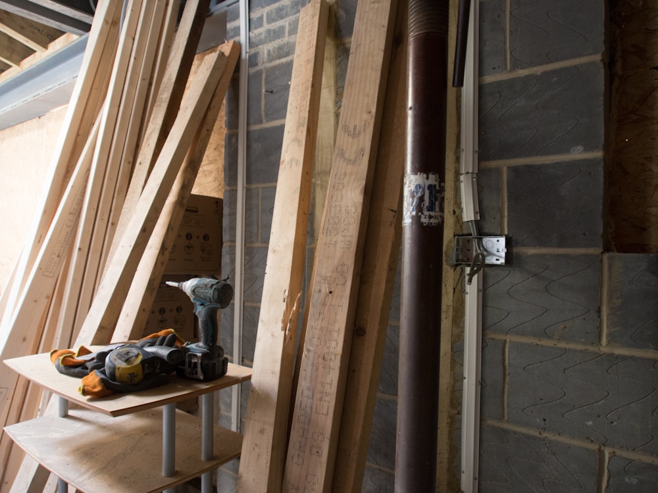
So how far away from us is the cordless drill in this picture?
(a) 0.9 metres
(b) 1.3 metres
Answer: b
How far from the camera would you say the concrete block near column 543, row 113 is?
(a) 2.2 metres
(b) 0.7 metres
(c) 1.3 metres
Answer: c
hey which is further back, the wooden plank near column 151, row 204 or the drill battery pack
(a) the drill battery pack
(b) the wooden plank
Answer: b
